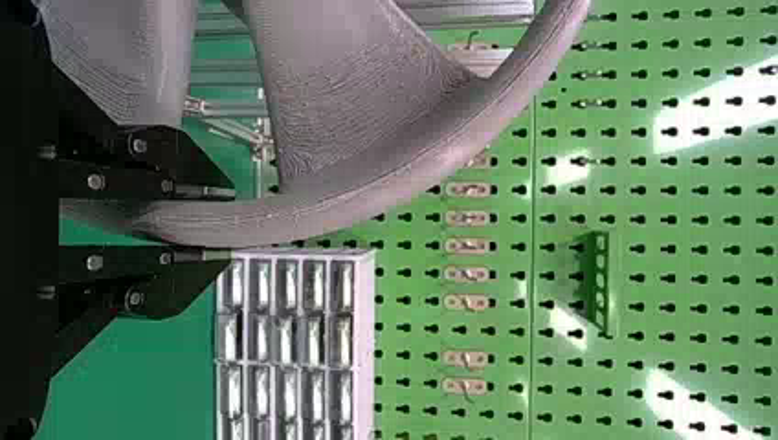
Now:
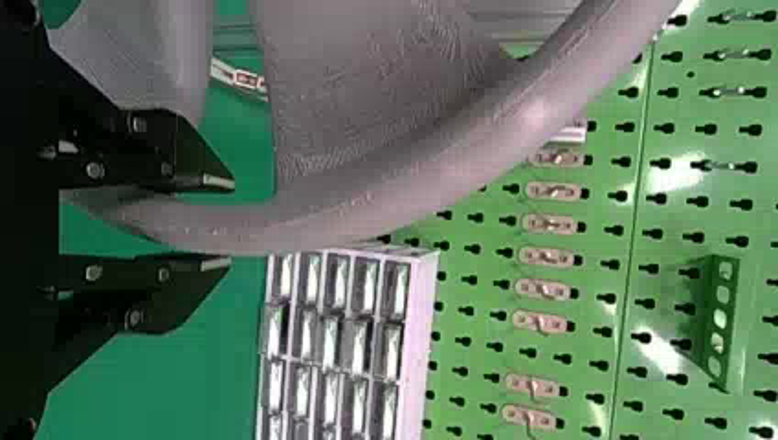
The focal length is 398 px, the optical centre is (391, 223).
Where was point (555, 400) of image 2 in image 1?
[484, 367]
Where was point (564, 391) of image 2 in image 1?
[491, 358]
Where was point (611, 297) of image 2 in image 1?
[522, 274]
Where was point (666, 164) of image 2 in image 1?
[553, 161]
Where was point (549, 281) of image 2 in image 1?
[471, 266]
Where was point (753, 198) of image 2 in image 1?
[615, 185]
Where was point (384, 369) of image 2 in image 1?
[338, 358]
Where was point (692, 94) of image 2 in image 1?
[566, 105]
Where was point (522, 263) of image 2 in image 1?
[448, 253]
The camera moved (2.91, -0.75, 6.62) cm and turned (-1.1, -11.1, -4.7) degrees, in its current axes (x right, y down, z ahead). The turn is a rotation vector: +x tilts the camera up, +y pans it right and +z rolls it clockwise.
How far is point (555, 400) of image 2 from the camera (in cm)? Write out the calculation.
Same point in image 1: (484, 367)
Lens distortion: small
With the camera's turn undone = (484, 367) rotated by (1.1, 11.1, 4.7) degrees = (556, 378)
Parallax in y = 378 - 400 = -22 px
Pixels from centre = 378 - 223 = 155 px
Depth = (focal length * move down - pixels from centre * move ahead) / parallax = (398 * (-0.75) - 155 * 6.62) / (-22) = (-298.5 - 1026.1) / (-22) = -1324.6 / (-22) = 60.2 cm
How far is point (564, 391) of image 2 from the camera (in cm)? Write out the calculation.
Same point in image 1: (491, 358)
Lens distortion: small
With the camera's turn undone = (491, 358) rotated by (1.1, 11.1, 4.7) degrees = (565, 370)
Parallax in y = 370 - 391 = -21 px
Pixels from centre = 370 - 223 = 147 px
Depth = (focal length * move down - pixels from centre * move ahead) / parallax = (398 * (-0.75) - 147 * 6.62) / (-21) = (-298.5 - 973.14) / (-21) = -1271.64 / (-21) = 60.6 cm
